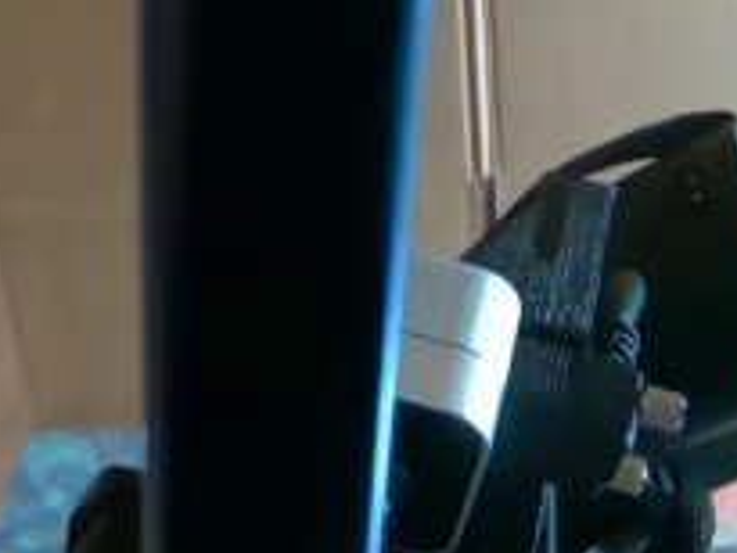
estimated 3D distance, point x=497, y=332 to point x=706, y=23	89 cm
direct distance point x=98, y=421–point x=113, y=536	94 cm
point x=34, y=8 camera range	94 cm
point x=113, y=536 camera distance	19 cm
more distant: point x=98, y=421 or point x=735, y=328	Point x=98, y=421
measured depth of point x=497, y=332	15 cm
